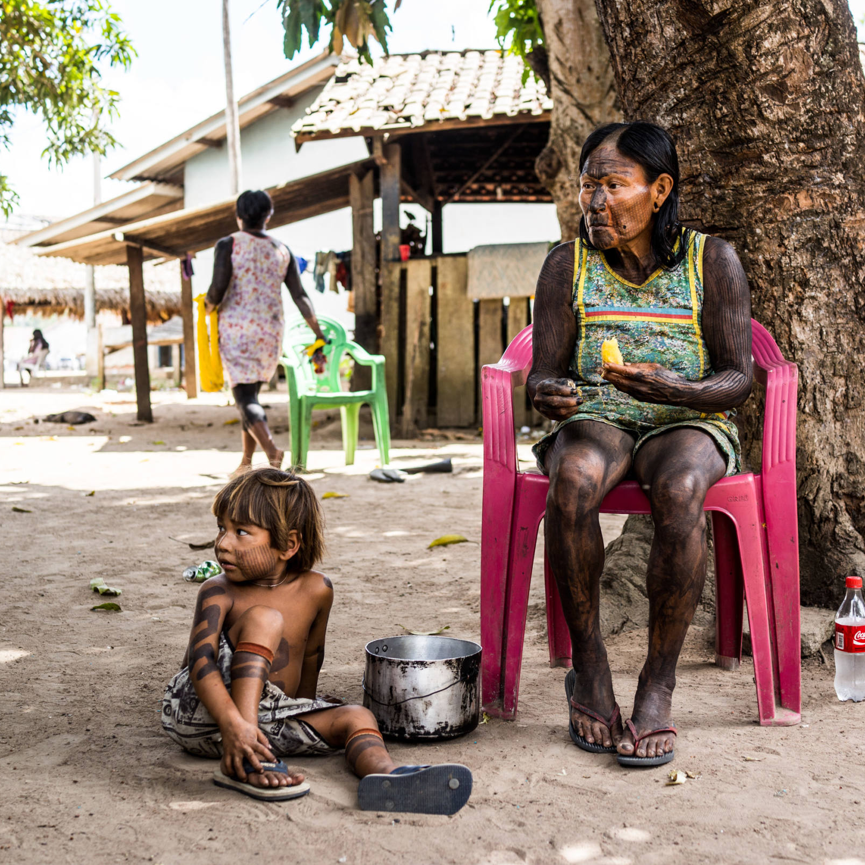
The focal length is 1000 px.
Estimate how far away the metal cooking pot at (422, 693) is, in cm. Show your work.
Edges: (362, 685), (480, 685)
Actual size ≈ 27.0 cm
Size in the image = 480 - 362 = 118 px
Distance = focal length · actual size / size in the image = 1000 · 27.0 / 118 = 228.8 cm
